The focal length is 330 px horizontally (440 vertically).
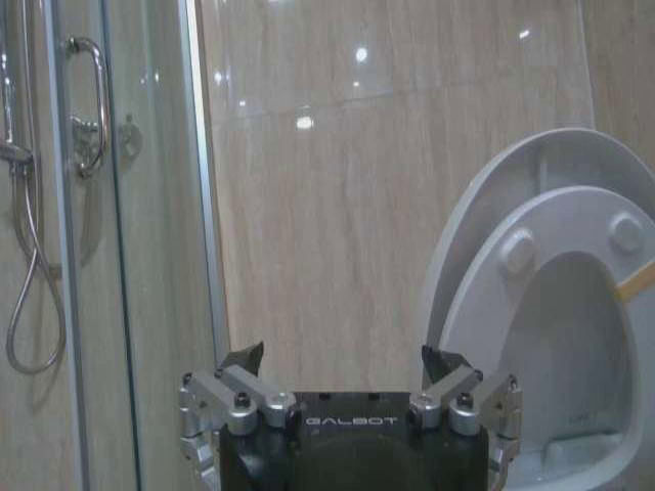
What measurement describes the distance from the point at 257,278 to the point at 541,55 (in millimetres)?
900

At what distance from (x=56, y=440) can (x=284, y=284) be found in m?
0.59

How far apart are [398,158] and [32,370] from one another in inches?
37.93

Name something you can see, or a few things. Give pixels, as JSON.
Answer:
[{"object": "raised lid", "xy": [532, 169]}]

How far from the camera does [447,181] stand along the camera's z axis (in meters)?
0.88

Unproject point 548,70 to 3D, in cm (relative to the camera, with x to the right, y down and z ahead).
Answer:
(60.5, -37.2, 89.3)

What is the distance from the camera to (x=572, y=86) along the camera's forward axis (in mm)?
886

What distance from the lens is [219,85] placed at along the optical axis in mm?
900

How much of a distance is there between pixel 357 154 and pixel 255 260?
1.132 feet

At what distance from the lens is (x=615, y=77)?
0.82 m

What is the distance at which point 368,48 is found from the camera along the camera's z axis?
0.90 meters

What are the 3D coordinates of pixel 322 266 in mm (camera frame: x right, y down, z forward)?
(-13, 31, 864)

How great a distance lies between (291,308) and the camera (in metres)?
0.85

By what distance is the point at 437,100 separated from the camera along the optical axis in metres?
0.90

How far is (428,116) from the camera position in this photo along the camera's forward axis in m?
0.89
